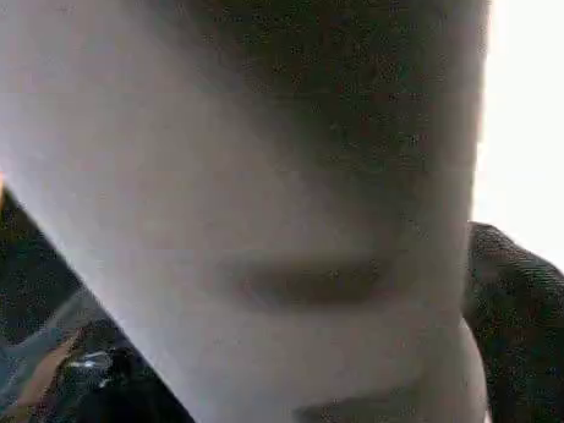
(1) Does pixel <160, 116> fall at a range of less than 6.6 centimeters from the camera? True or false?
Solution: True
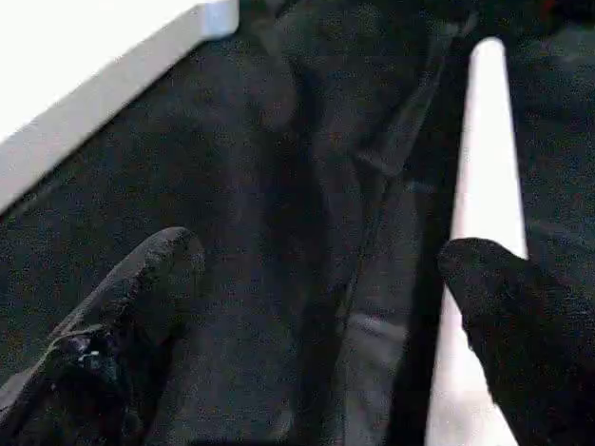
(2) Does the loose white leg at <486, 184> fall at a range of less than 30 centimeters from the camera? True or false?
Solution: True
